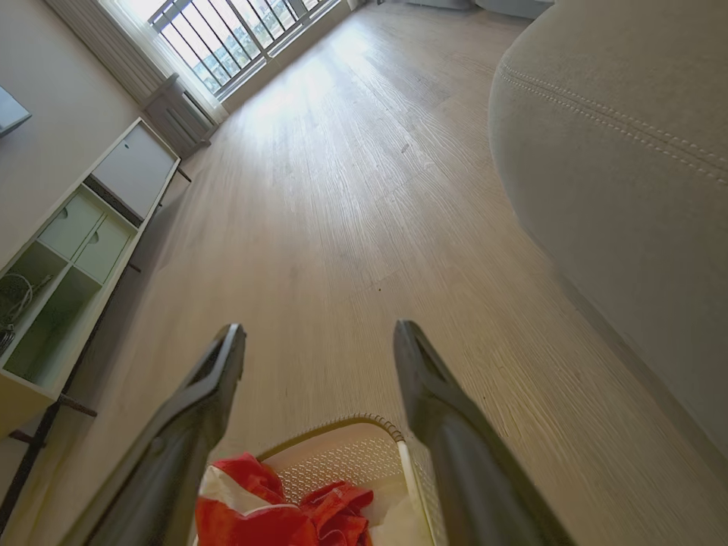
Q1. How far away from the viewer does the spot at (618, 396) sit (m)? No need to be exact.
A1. 0.48 m

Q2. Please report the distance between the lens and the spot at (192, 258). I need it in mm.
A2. 1572 mm

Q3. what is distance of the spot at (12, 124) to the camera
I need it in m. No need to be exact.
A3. 1.70 m

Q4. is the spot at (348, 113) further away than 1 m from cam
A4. yep

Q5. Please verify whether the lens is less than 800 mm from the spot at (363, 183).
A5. nope

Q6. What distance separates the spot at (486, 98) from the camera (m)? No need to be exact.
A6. 1.07 m

